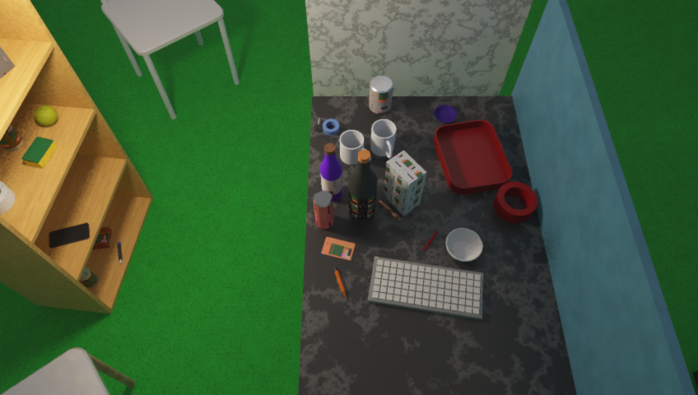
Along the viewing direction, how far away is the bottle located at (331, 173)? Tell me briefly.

Estimated at 1.42m.

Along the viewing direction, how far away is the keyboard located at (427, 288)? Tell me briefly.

Estimated at 1.39m.

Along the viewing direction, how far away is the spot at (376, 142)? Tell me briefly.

Estimated at 1.58m.

